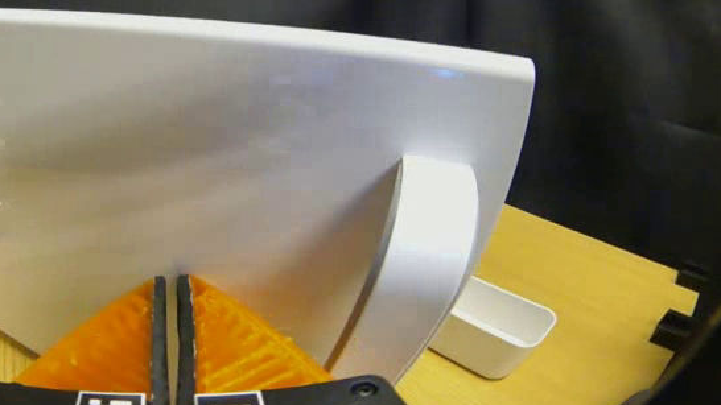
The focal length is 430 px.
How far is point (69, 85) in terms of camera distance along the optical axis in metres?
0.119

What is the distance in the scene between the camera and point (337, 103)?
0.412 feet

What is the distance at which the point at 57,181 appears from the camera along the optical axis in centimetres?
13.6

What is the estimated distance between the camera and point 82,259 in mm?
151

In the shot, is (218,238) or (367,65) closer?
(367,65)

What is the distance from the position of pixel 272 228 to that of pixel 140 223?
5.0 centimetres

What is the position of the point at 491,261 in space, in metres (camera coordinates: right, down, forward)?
(0.173, 0.092, 0.524)

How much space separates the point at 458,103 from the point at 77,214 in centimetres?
14.9

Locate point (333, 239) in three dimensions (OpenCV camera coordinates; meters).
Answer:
(-0.009, 0.014, 0.145)

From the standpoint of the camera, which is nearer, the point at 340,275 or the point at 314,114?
the point at 314,114

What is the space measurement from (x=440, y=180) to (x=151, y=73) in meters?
0.102

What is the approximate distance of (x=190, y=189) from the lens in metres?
0.136

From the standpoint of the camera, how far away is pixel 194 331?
11.4 centimetres

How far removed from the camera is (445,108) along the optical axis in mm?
128

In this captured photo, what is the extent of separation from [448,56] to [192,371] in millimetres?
121

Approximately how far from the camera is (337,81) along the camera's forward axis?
0.403ft

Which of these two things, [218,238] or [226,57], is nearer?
[226,57]

